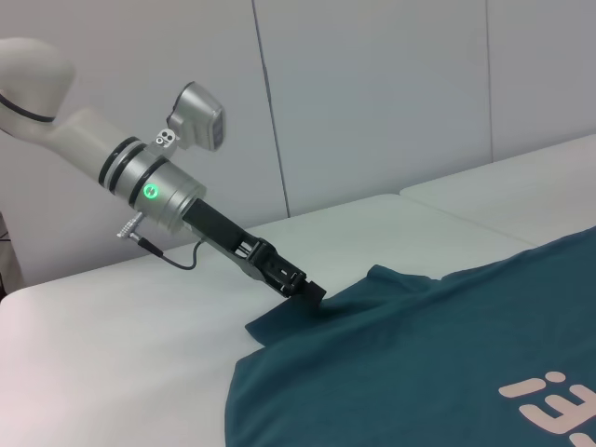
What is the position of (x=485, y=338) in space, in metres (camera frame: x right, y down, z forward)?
(0.152, 0.095, 0.476)

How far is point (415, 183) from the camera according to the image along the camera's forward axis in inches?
38.70

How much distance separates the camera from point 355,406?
419 millimetres

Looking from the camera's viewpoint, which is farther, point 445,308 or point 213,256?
point 213,256

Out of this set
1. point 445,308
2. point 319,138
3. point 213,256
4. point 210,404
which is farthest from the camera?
point 319,138

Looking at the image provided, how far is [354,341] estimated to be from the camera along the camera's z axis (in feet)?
1.631

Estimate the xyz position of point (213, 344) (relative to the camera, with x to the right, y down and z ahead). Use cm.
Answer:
(-8.8, 11.6, 55.2)

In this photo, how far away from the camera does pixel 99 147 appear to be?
50.5cm

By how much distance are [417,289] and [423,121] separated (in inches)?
18.00

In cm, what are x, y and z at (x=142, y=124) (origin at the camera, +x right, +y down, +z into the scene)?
(-23.1, -14.5, 81.5)

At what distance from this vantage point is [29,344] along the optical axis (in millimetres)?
615

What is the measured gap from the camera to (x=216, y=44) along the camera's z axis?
816 millimetres

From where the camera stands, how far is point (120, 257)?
0.859 metres

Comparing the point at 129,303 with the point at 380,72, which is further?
the point at 380,72

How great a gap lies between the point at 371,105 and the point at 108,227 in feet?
1.483

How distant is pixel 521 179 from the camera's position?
882 mm

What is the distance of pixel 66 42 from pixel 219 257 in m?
0.348

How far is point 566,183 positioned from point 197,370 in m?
0.605

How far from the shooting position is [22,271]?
82.1 centimetres

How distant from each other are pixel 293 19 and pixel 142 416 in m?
0.609

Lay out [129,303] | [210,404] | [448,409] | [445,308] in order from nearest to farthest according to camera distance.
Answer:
[448,409] < [210,404] < [445,308] < [129,303]

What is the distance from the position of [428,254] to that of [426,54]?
16.05 inches

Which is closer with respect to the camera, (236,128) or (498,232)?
(498,232)
